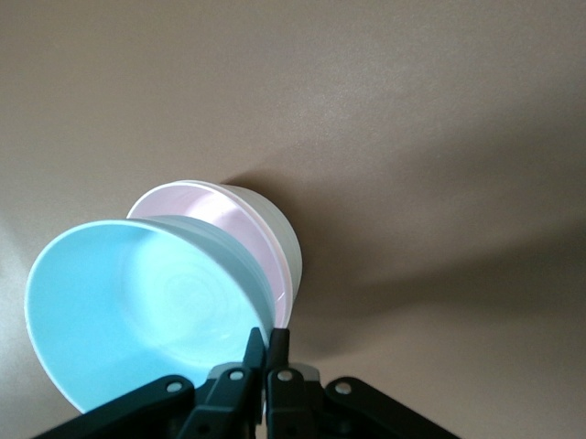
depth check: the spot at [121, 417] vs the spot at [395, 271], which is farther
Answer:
the spot at [395, 271]
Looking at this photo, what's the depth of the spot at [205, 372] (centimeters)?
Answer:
~19.5cm
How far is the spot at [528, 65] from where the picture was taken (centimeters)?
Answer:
~16.7cm
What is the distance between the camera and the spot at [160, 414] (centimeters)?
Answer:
~10.0cm
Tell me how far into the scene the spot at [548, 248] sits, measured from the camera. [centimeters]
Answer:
~18.2cm
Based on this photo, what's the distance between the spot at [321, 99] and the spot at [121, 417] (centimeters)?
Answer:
~18.0cm
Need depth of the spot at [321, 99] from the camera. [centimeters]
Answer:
~20.9cm
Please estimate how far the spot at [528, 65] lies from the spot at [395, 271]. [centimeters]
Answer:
~12.7cm
